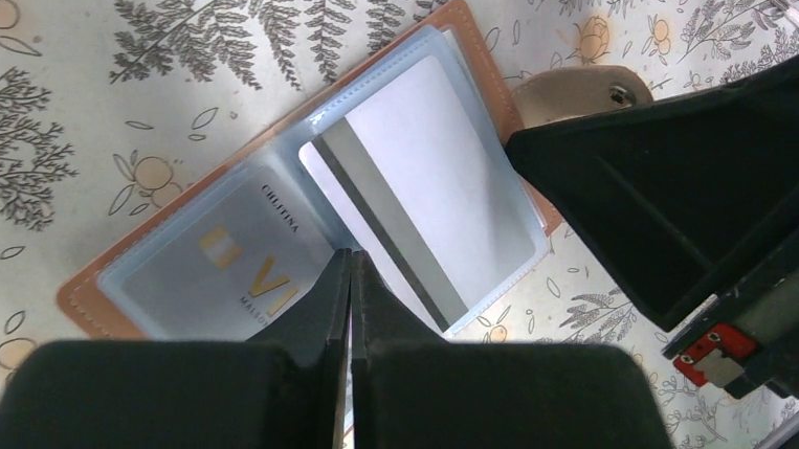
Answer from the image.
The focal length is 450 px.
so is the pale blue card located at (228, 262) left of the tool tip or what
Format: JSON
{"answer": true}
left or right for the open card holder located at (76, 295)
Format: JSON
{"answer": "left"}
